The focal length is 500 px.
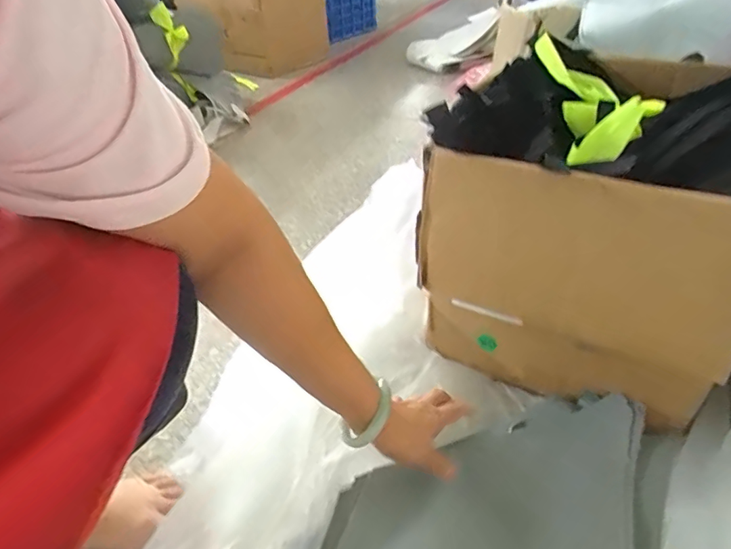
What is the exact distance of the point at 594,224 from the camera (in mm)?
511

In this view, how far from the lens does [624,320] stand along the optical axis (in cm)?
53.1

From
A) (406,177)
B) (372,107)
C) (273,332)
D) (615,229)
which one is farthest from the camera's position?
(372,107)

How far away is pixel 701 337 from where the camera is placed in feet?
1.584

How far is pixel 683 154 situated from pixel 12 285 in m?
0.732

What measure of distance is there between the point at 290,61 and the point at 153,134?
1772mm

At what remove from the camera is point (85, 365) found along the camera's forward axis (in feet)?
0.922

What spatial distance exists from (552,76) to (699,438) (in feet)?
1.739

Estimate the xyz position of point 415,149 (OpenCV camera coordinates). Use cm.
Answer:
(14.2, -35.2, 139.6)

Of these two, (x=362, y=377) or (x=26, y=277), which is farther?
(x=362, y=377)

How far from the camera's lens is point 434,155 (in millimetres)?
566

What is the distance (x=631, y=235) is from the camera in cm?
49.5

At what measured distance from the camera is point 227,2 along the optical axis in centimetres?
184.8

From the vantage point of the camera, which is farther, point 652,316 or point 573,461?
point 573,461

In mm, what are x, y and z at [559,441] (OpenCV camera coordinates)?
(231, 199, 588)

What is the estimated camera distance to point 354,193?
1.155m

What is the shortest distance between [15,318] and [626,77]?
3.031 feet

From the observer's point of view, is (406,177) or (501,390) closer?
(501,390)

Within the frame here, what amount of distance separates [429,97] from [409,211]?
812mm

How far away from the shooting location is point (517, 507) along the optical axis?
52.6 centimetres

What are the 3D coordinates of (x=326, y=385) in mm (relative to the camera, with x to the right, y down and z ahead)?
(-34, 99, 441)

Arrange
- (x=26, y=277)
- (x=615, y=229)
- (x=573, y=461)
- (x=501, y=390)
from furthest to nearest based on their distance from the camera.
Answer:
1. (x=501, y=390)
2. (x=573, y=461)
3. (x=615, y=229)
4. (x=26, y=277)

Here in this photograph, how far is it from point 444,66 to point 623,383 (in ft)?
5.283
